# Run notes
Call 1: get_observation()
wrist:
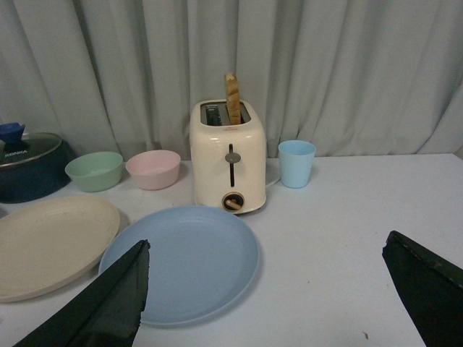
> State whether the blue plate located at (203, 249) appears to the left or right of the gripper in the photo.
Left.
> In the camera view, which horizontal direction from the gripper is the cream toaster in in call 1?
Left.
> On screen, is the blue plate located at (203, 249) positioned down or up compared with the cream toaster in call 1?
Down.
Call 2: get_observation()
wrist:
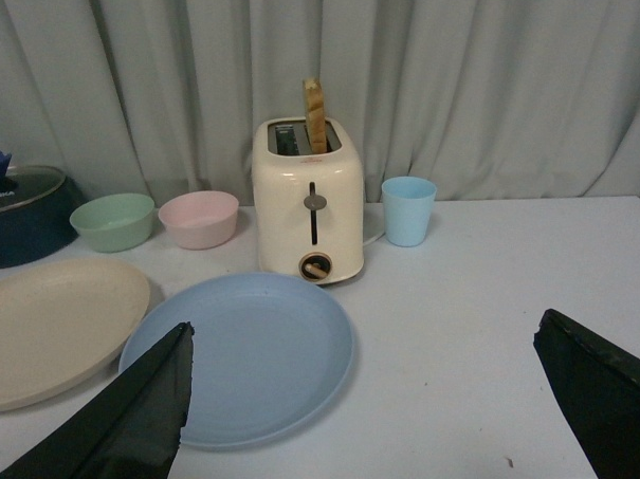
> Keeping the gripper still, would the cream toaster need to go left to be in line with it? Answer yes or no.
No.
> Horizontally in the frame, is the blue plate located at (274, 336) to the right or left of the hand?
Left.
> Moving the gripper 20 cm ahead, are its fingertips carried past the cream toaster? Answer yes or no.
No.
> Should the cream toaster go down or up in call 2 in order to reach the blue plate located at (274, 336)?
Down.
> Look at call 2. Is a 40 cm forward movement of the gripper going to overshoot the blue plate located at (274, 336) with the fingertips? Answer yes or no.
Yes.
